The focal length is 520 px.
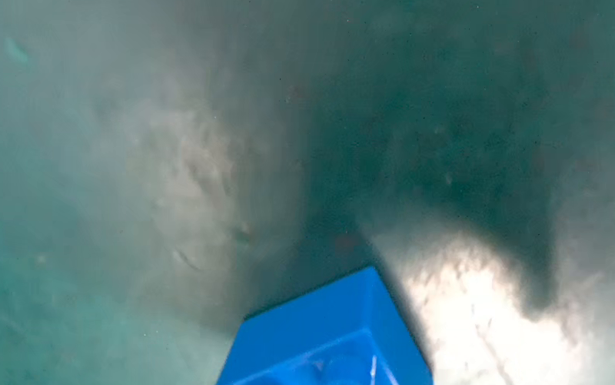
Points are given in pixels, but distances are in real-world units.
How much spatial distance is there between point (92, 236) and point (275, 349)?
42mm

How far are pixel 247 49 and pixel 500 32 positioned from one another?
4.4cm

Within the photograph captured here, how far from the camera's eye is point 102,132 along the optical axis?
0.337ft

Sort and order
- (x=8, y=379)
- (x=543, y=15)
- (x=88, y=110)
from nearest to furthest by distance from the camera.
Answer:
(x=543, y=15) → (x=88, y=110) → (x=8, y=379)

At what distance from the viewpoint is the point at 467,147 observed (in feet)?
0.299

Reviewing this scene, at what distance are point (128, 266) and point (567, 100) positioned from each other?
0.295ft

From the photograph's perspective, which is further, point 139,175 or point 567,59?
point 139,175

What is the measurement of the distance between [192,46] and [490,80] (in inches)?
2.04

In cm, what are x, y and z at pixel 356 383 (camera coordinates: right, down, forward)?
(0.9, 3.0, 9.1)

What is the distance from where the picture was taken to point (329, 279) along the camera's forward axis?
0.107 meters

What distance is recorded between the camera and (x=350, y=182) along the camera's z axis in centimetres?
9.8

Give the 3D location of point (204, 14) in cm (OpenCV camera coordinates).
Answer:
(-1.7, -2.8, 9.1)

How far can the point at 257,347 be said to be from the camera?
0.105 m

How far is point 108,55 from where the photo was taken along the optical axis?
0.097 metres

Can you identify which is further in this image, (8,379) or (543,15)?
(8,379)

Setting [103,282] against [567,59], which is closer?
[567,59]

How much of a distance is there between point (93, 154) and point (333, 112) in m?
0.045

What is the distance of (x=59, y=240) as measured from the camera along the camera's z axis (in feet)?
0.373

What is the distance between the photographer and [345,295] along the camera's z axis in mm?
102

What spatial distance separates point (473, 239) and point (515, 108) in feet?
0.084

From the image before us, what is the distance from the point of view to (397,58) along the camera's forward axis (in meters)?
0.088

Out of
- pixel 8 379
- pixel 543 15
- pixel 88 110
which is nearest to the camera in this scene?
pixel 543 15

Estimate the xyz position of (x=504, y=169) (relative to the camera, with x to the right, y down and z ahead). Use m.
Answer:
(0.037, -0.004, 0.091)
